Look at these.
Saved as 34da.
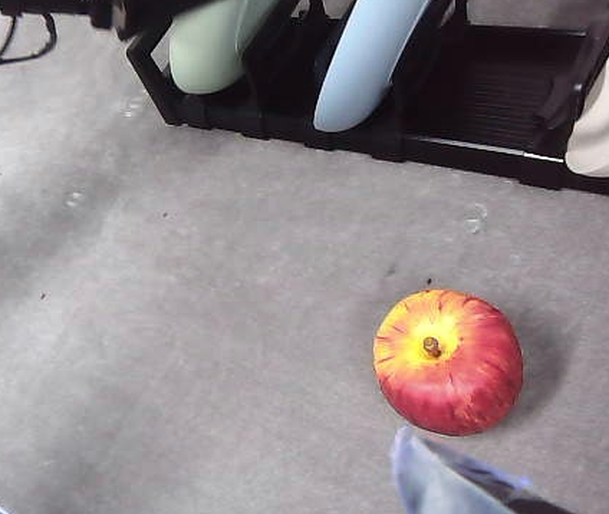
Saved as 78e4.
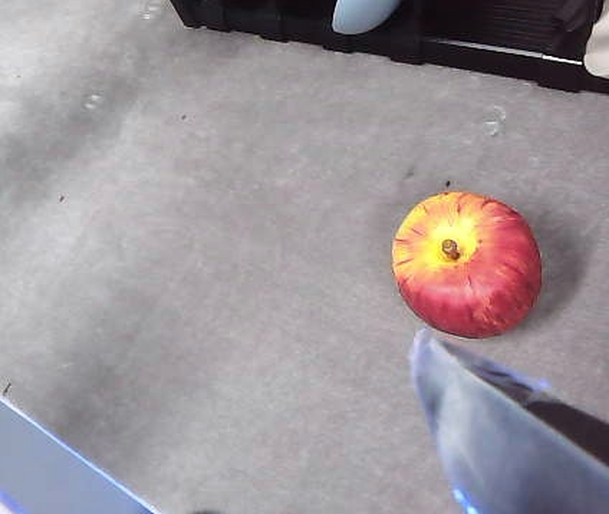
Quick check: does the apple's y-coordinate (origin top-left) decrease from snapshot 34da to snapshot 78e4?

yes

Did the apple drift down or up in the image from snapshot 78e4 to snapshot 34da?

down

